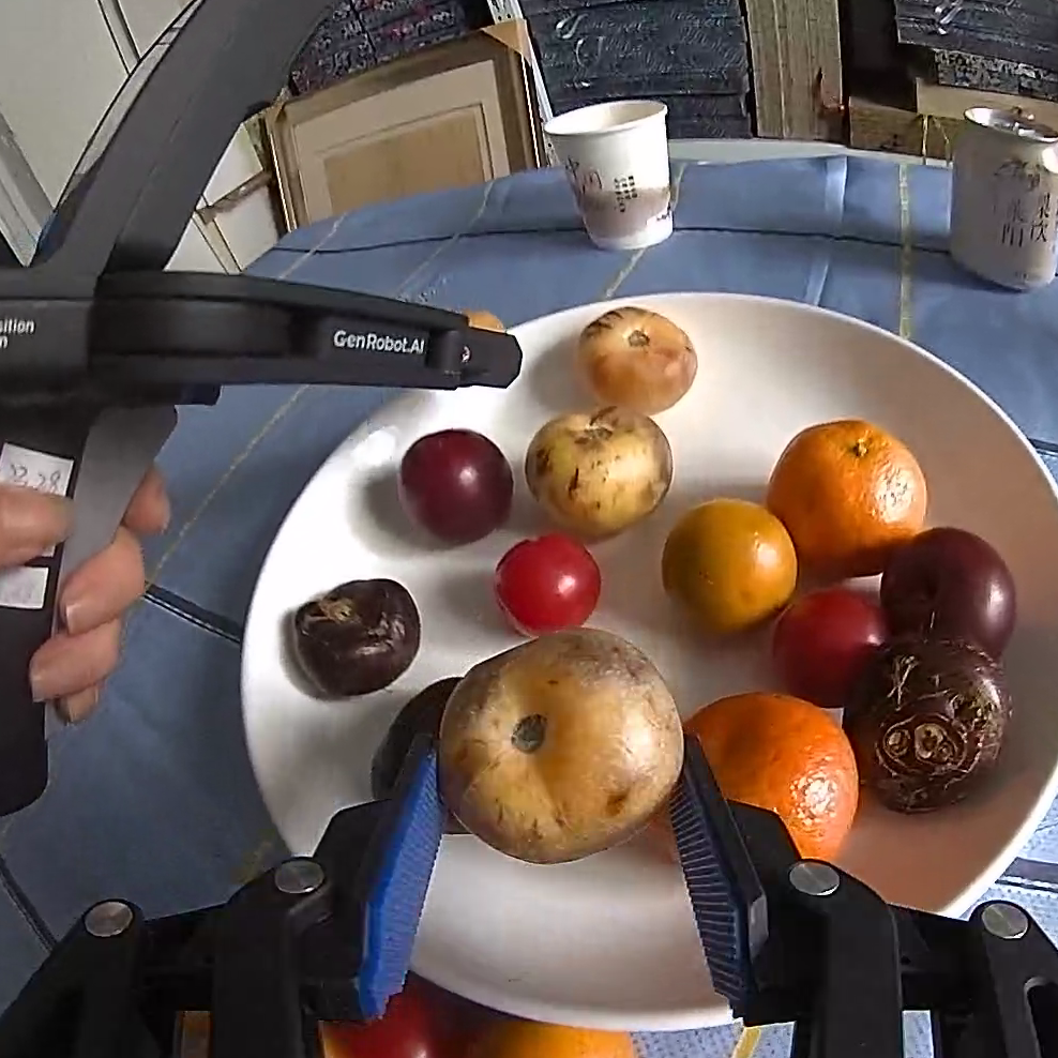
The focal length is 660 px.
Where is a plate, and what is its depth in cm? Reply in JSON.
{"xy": [994, 472], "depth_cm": 17.4}
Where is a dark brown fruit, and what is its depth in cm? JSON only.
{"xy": [926, 722], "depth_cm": 12.3}
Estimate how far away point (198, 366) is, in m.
0.100
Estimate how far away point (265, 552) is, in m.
0.274
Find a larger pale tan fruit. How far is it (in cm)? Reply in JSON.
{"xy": [561, 742], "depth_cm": 10.4}
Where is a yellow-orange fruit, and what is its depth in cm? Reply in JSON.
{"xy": [729, 562], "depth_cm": 16.5}
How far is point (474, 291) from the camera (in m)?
0.371
